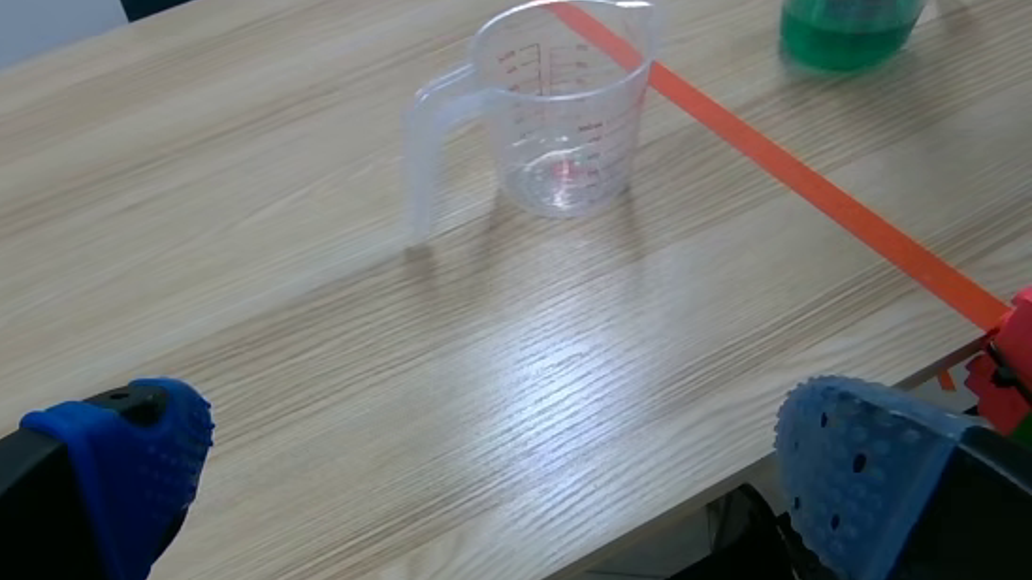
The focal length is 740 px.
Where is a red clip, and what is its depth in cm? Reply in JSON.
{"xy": [1000, 371], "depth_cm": 31.6}
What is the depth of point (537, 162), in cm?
37.7
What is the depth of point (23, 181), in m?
0.50
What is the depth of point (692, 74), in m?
0.47
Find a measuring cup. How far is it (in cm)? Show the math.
Pixel: (556, 104)
Opposite edges: (407, 127), (640, 104)
Size in pixels = √((640 − 407)² + (127 − 104)²) = 234 px
True size ≈ 11.3 cm
Depth = focal length × true size / size in pixels = 740 × 11.3 / 234 = 35.7 cm
